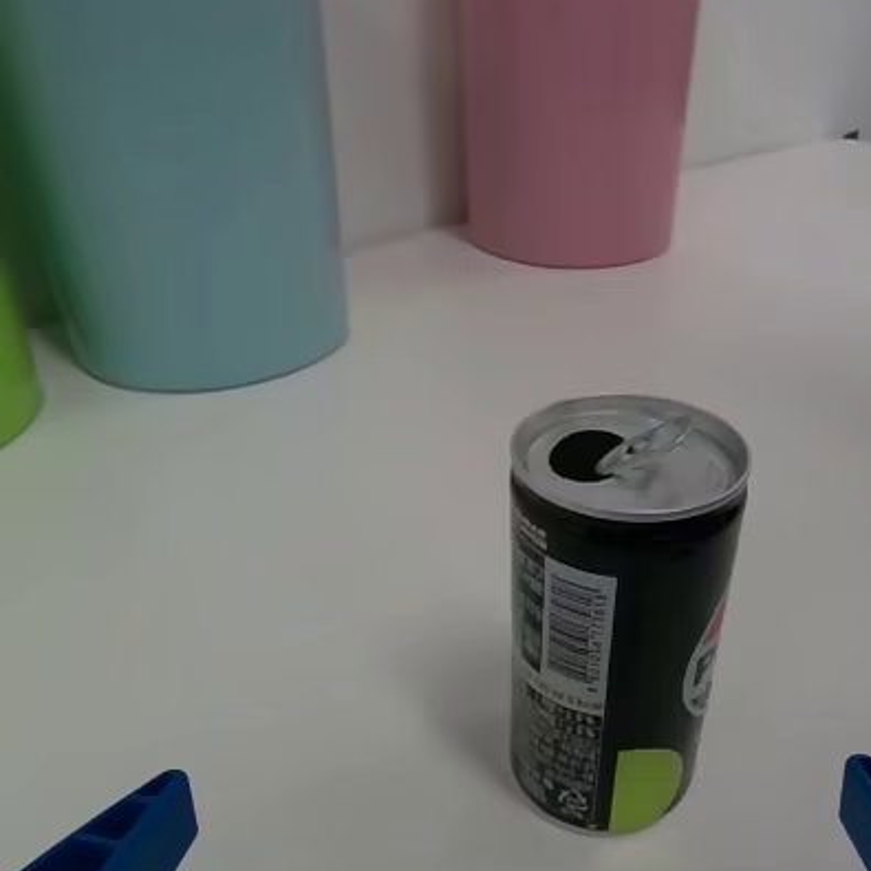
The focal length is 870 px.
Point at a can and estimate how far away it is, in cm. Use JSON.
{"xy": [622, 547], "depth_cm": 17.5}
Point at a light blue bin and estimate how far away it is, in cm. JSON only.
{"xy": [164, 51], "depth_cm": 35.2}
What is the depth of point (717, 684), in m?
0.273
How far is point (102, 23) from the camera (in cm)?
34.1
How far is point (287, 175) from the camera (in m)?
0.409
